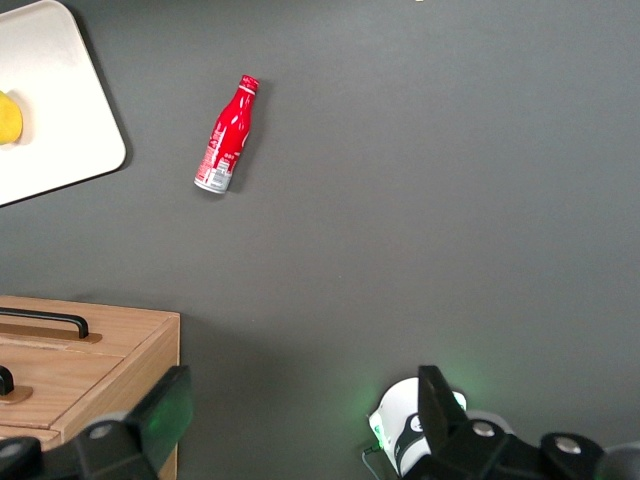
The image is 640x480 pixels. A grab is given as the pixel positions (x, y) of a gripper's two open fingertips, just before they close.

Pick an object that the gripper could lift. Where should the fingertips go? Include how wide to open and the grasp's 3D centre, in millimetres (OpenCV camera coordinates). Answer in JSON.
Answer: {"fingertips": [[211, 126], [252, 143]], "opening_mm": 70, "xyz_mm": [-149, -170, 619]}

